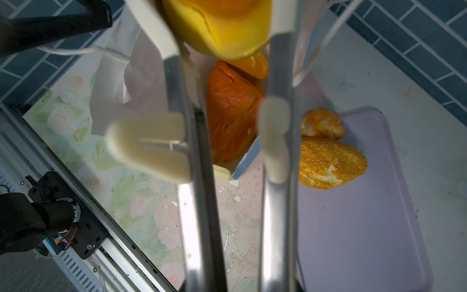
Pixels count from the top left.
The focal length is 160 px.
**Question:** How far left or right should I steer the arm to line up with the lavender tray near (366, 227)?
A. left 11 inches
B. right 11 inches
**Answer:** B

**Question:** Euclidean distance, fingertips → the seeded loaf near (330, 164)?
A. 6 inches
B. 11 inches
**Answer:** B

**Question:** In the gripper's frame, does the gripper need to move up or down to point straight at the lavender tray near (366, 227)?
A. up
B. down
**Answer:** B

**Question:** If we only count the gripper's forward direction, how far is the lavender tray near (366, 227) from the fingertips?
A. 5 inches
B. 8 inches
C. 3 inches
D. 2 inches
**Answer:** B

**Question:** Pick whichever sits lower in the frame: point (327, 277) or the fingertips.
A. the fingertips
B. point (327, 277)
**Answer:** B

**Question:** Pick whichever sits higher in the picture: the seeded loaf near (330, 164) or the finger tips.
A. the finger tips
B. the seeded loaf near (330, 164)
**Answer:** B

